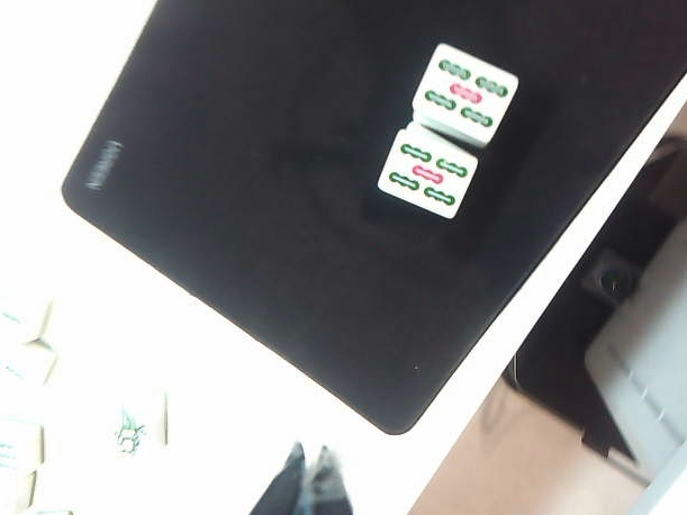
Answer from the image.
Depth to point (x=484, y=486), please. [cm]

105.3 centimeters

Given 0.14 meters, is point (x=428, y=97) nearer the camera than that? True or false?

false

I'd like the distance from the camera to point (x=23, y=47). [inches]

13.9 inches

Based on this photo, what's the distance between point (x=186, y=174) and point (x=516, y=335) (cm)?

24.0 centimeters

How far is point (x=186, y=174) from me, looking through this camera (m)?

0.344 meters

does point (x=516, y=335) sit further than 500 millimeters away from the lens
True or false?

false

